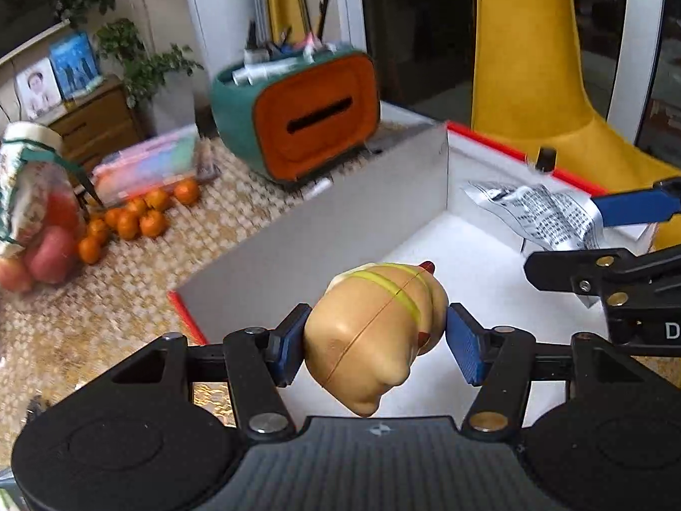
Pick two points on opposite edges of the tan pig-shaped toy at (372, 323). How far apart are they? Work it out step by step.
Actual span ≈ 3.9 cm
Opposite edges: (328, 285), (415, 359)
Apparent span = √((415 - 328)² + (359 - 285)²) = 114 px
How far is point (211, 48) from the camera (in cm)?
138.5
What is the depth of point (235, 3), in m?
1.271
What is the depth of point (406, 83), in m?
1.888
